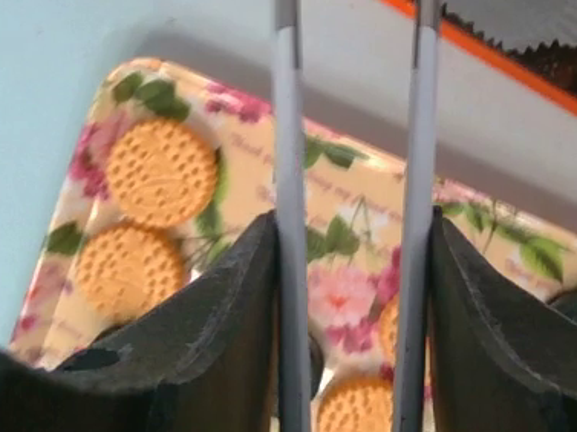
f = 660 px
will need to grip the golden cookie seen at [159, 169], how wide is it Roughly 46 mm
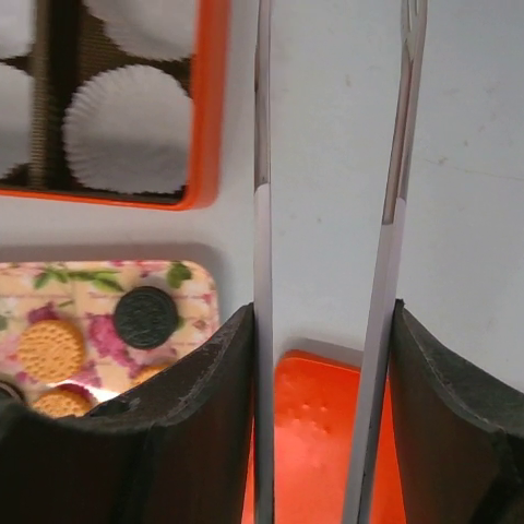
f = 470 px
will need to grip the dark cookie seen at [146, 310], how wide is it Roughly 48 mm
